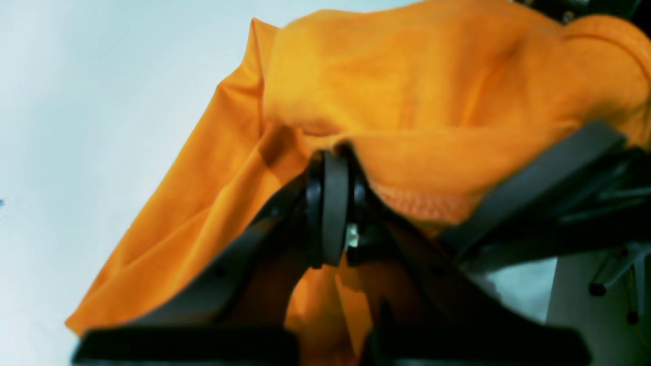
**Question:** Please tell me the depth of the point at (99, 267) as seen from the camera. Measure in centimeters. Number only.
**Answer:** 12.2

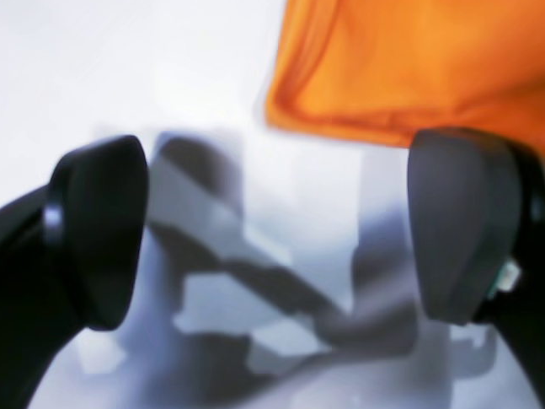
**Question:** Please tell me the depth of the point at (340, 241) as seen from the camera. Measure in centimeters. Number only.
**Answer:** 13.2

